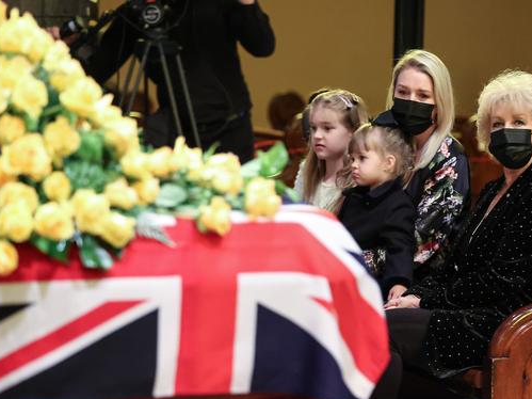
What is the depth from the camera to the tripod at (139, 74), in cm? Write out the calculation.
Opposite edges: (153, 29), (178, 136)
Physical span across the line of sight ≈ 30.5 cm
Span in pixels = √((178 - 153)² + (136 - 29)²) = 110 px
Focal length ≈ 2590 px
Depth = focal length · physical span / span in pixels = 2590 · 30.5 / 110 = 718.1 cm
